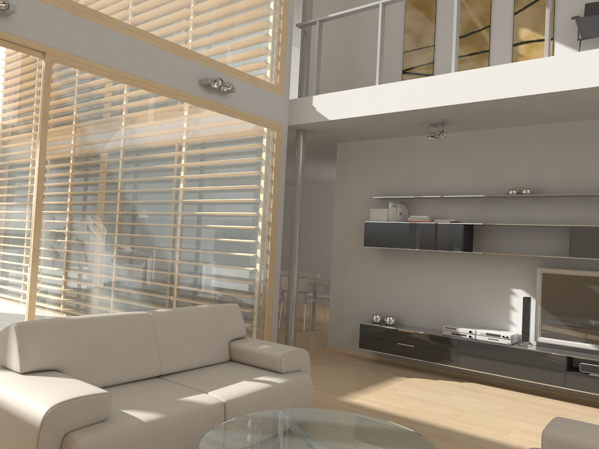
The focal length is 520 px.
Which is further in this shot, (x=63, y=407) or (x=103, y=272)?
(x=103, y=272)

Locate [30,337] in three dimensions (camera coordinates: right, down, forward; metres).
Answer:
(-1.50, 0.63, 2.89)

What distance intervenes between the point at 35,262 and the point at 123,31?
1.98m

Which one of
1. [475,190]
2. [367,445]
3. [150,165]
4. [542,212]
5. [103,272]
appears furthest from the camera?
[475,190]

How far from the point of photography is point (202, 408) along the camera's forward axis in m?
2.94

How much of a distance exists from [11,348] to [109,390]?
60 centimetres

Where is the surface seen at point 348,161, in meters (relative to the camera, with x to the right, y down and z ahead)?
(0.63, -0.82, 6.72)

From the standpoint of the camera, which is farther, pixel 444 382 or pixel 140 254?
pixel 444 382

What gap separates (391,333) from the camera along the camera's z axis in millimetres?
5877

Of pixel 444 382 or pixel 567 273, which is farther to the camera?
pixel 444 382

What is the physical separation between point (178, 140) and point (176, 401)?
2.52m

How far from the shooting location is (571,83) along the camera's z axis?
415cm

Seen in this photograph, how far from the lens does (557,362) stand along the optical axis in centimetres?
482

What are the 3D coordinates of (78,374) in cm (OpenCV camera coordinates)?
(-129, 87, 302)

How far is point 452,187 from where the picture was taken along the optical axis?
230 inches

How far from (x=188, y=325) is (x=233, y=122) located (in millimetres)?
2323

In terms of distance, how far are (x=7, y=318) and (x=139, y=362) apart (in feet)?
3.47

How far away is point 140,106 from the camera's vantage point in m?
4.39

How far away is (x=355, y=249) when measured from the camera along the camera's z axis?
6.57m

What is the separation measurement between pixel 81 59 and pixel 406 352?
430cm

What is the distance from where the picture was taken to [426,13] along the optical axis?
20.2 ft

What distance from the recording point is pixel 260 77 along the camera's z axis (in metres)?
5.57

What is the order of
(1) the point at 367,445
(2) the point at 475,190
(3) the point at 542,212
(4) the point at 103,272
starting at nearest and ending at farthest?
(1) the point at 367,445, (4) the point at 103,272, (3) the point at 542,212, (2) the point at 475,190
